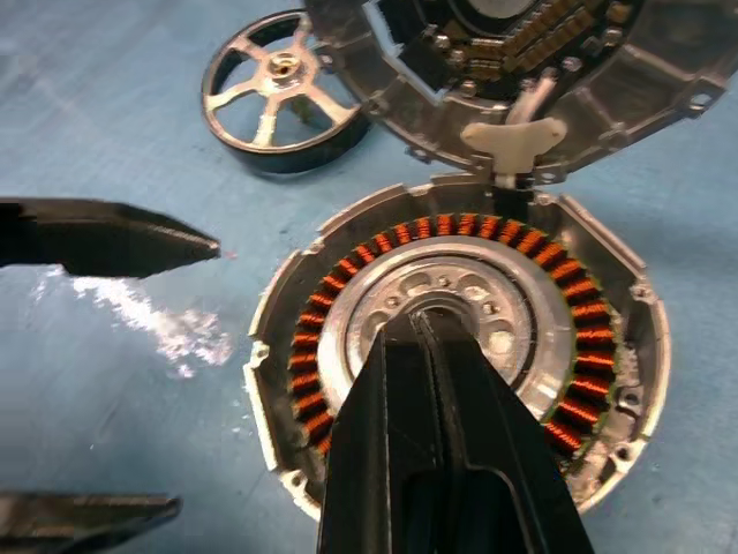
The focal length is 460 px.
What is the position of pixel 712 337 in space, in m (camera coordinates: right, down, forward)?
(0.094, 0.016, 0.123)

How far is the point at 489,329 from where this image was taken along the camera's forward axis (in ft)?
0.363

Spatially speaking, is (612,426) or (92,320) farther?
(92,320)

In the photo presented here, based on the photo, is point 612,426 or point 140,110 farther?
point 140,110

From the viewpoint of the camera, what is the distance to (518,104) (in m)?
0.109

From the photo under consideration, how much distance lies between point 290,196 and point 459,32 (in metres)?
0.117

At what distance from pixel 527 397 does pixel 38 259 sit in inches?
5.56

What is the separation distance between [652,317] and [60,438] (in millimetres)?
203

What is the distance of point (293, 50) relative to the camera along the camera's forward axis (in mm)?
214

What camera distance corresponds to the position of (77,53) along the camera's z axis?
40.8cm

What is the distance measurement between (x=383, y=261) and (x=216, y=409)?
3.15 inches

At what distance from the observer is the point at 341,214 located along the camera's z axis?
5.39 inches

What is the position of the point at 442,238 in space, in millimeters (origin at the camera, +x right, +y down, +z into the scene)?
(22, -11, 129)

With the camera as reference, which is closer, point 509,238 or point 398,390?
point 398,390

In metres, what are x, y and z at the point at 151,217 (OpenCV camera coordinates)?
(-0.066, -0.019, 0.140)

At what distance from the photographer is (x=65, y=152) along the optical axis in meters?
0.312

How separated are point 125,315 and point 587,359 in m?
0.182

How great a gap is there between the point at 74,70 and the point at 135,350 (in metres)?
0.331

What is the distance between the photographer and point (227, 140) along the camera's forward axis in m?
0.207

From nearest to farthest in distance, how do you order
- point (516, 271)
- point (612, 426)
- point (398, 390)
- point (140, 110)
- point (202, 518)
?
point (398, 390) → point (612, 426) → point (516, 271) → point (202, 518) → point (140, 110)

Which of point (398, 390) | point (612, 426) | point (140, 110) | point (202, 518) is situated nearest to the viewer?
point (398, 390)

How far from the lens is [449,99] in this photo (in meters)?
0.116

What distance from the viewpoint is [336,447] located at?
0.216 ft
